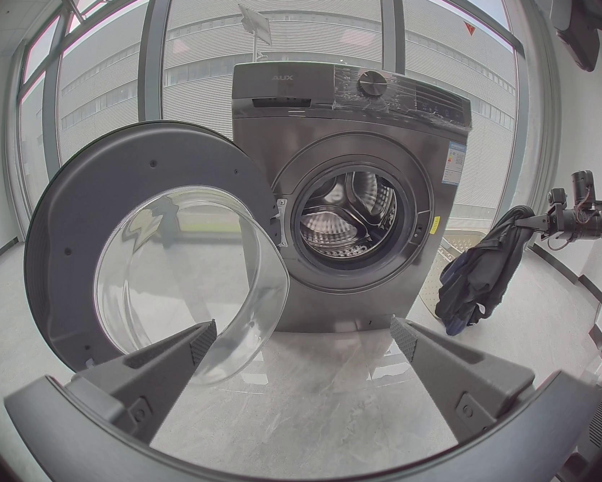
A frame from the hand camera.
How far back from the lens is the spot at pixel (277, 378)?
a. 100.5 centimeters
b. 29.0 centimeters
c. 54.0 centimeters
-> c. 54.0 centimeters
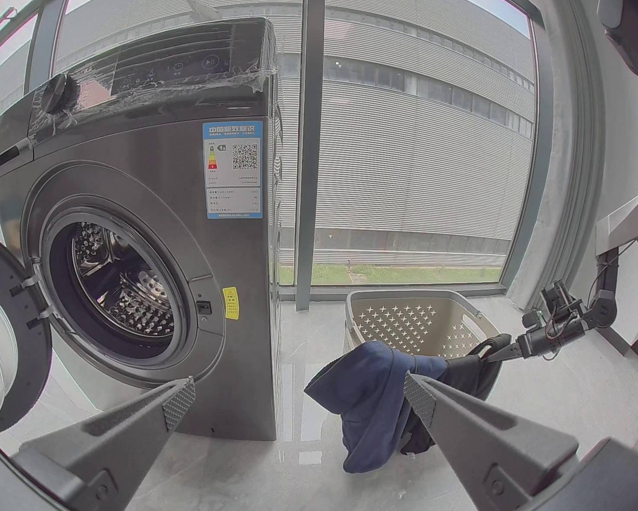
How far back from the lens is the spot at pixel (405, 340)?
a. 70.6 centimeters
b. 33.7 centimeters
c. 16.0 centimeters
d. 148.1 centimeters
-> a. 70.6 centimeters
